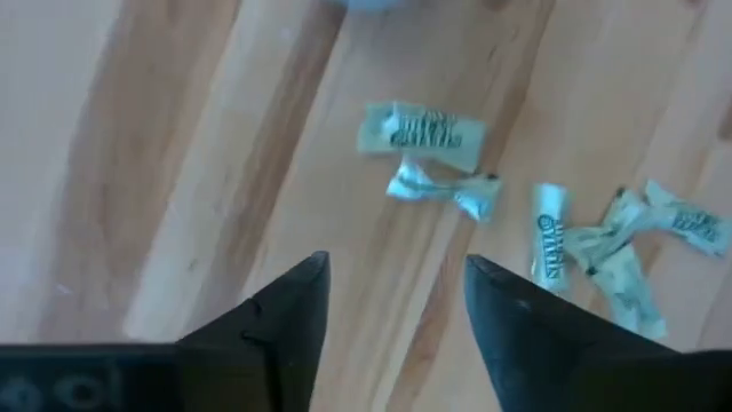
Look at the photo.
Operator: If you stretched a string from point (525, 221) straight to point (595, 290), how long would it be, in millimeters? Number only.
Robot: 60
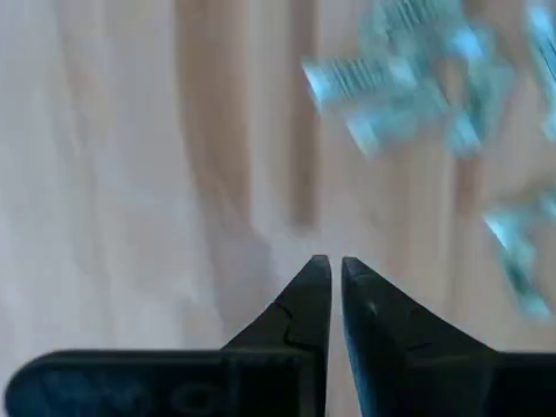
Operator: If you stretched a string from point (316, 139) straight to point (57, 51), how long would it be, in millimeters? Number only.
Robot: 174
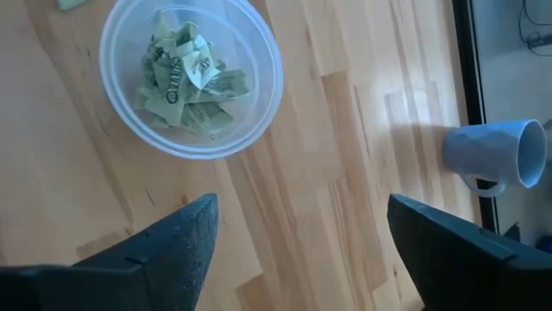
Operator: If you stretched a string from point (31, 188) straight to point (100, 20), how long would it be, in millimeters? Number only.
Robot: 132
